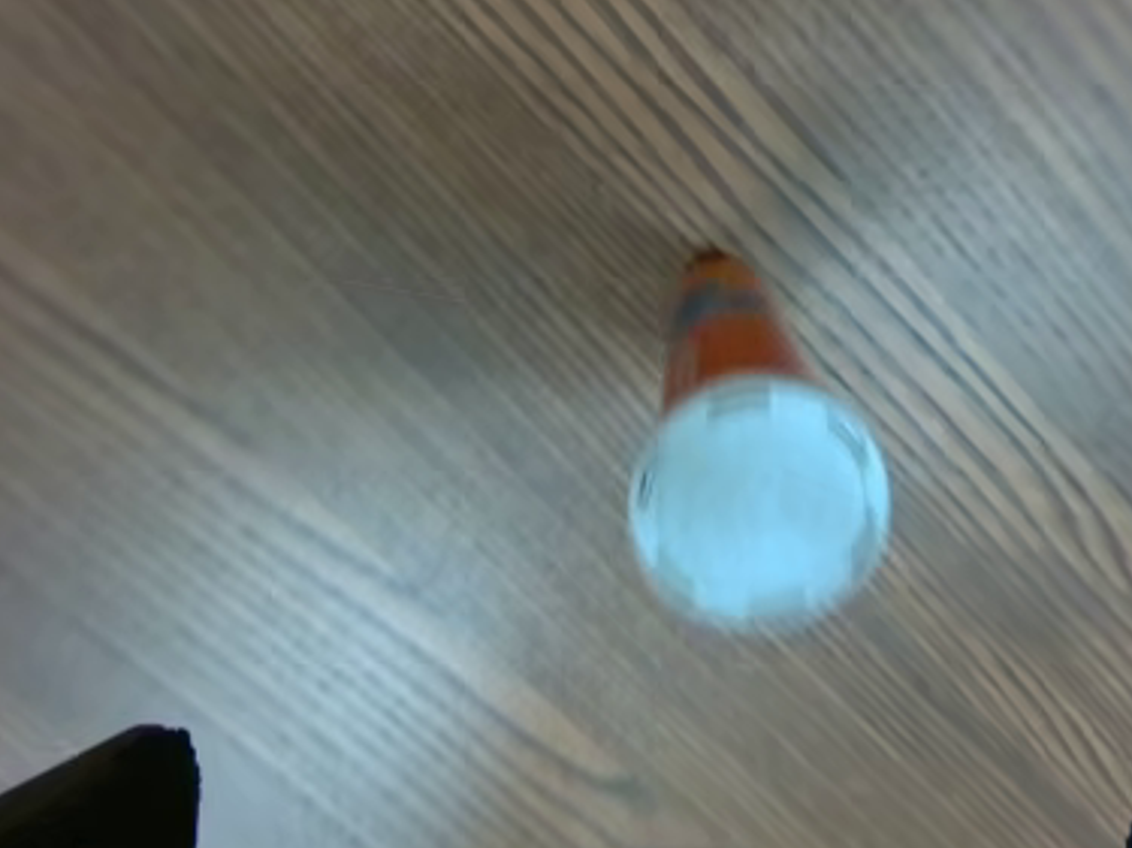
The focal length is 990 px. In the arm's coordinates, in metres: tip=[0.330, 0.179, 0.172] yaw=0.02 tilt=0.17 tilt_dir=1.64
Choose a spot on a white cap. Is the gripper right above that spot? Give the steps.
White cap: pixel (762, 499)
Going straight down, the gripper lands at: (666, 383)
Error right in the image ≈ 0.013 m
Error up in the image ≈ 0.018 m (measured in the arm's xy plane; from this camera angle, the point appears below the landing spot)
Image right, in the arm's axes = (cos(yaw), sin(yaw)) = (cos(0.02), sin(0.02)) = (1.000, 0.020)
Image up, in the arm's axes = (-sin(yaw), cos(yaw)) = (-0.020, 1.000)
Move = error right × image right + error up × image up = 0.013 × (1.000, 0.020) + 0.018 × (-0.020, 1.000) = (0.013, 0.018) m
New position = tip + move = (0.330, 0.179) + (0.013, 0.018) = (0.343, 0.197) m
Length of the move = √(0.013² + 0.018²) = 0.022 m
Lined up (within 0.02 m)? 0.022 ≥ 0.02, so no
